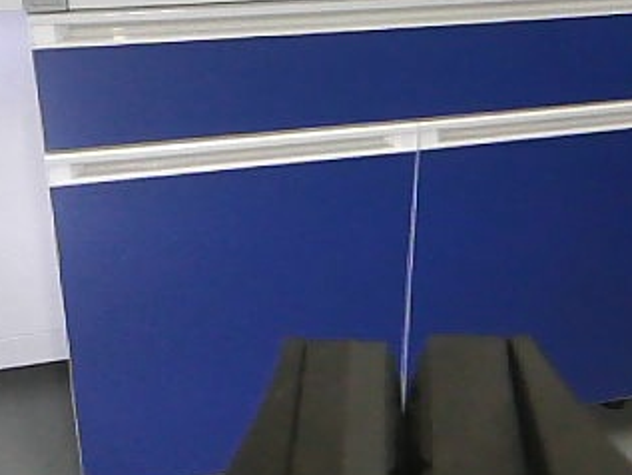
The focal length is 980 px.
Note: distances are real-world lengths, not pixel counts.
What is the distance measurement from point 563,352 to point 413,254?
0.29m

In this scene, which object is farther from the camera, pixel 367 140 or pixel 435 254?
pixel 435 254

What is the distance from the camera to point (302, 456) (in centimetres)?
9.4

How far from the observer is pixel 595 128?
1144 mm

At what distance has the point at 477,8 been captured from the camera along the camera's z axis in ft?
3.38

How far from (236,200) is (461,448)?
3.270ft

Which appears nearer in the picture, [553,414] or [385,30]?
[553,414]

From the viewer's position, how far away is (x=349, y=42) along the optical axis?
3.341ft

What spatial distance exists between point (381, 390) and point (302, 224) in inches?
40.07

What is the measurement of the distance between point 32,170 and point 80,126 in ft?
1.39

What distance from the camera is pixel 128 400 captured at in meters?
1.19

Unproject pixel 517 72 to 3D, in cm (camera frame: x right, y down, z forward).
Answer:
(22.4, -18.3, 108.1)

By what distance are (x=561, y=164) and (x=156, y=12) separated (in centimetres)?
50.7

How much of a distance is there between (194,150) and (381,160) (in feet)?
0.68

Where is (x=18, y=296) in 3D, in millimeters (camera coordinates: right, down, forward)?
(-427, 82, 1494)

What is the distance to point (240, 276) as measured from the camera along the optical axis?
44.78 inches

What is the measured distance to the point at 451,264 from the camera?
3.936 feet

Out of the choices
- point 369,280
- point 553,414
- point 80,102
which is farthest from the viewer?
point 369,280

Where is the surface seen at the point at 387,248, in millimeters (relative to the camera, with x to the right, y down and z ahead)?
(84, 13, 1166)

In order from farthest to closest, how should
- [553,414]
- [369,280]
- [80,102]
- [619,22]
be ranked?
[369,280]
[619,22]
[80,102]
[553,414]

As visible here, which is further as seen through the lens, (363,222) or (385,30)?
(363,222)

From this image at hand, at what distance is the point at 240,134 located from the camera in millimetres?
1045

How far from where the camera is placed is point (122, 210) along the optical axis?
1062 mm
